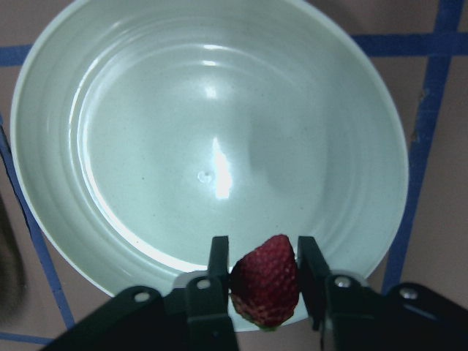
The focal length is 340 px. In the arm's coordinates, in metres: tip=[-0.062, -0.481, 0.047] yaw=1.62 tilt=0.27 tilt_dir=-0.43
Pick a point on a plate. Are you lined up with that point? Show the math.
Plate: at (176, 123)
Going straight down, the gripper lands at: (264, 257)
Gap right in the image ~ -0.050 m
Gap up in the image ~ 0.051 m
Image right, in the arm's axes = (cos(yaw), sin(yaw)) = (cos(1.62), sin(1.62)) = (-0.049, 0.999)
Image up, in the arm's axes = (-sin(yaw), cos(yaw)) = (-0.999, -0.049)
Move = gap right * image right + gap up * image up = -0.050 * (-0.049, 0.999) + 0.051 * (-0.999, -0.049) = (-0.048, -0.052) m
New position = tip + move = (-0.062, -0.481) + (-0.048, -0.052) = (-0.110, -0.533) m
Distance to move = sqrt((-0.048)**2 + (-0.052)**2) = 0.071 m
Lined up (within 0.02 m)? 0.071 >= 0.02, so no
